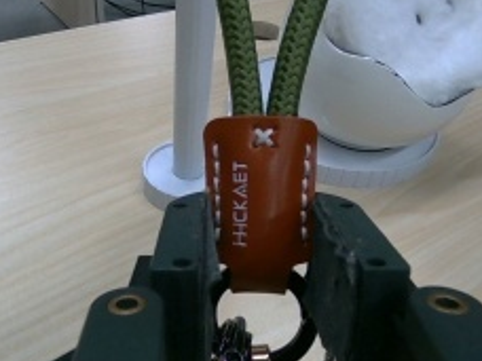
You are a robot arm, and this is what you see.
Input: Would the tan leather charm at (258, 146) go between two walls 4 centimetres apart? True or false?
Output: True.
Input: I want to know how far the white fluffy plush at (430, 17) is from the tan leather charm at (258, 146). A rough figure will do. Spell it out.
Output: Twenty-five centimetres.
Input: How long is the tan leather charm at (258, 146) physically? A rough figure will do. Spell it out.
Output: Three centimetres.
